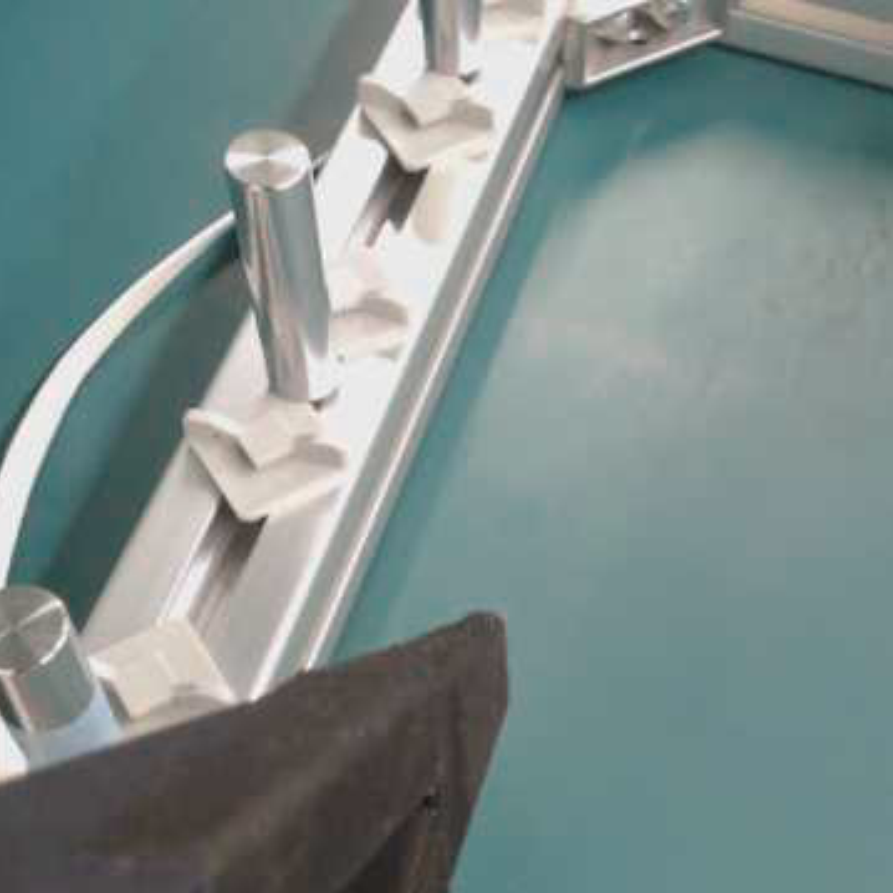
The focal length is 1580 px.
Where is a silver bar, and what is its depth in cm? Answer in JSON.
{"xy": [267, 162], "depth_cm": 22.5}
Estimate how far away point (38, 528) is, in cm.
28.4
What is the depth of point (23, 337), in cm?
30.5
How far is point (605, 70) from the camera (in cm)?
34.9
